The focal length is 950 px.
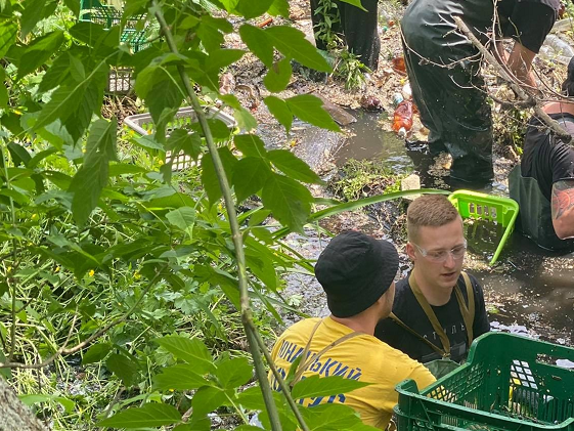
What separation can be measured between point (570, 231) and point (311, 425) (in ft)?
13.0

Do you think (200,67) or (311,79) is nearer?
(200,67)

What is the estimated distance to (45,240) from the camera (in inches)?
80.1

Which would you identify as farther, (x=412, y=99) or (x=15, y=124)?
(x=412, y=99)

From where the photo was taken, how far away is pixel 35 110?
1845 millimetres

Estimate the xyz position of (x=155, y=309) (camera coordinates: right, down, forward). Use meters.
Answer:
(-0.55, 0.40, 4.04)

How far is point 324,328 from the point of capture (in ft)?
10.9

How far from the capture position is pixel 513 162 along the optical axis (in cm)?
664

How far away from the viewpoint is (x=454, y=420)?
2.98 meters

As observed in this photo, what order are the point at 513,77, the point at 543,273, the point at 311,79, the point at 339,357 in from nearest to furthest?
1. the point at 339,357
2. the point at 513,77
3. the point at 543,273
4. the point at 311,79

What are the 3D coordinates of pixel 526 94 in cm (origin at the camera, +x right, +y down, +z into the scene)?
(111, -56, 433)

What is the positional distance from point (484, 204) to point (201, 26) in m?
4.55

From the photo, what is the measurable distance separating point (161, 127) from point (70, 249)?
64 centimetres

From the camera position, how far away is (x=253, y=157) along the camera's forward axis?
129 centimetres

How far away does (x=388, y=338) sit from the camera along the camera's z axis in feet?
12.8

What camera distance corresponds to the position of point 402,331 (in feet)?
12.7

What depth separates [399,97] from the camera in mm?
7573

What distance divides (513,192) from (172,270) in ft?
14.1

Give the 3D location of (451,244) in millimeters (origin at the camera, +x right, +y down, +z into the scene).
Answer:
(644, 112, 3665)

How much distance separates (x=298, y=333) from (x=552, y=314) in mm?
2130

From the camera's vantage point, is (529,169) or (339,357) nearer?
(339,357)

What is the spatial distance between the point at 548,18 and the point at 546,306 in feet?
6.23

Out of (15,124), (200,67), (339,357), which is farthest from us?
(339,357)
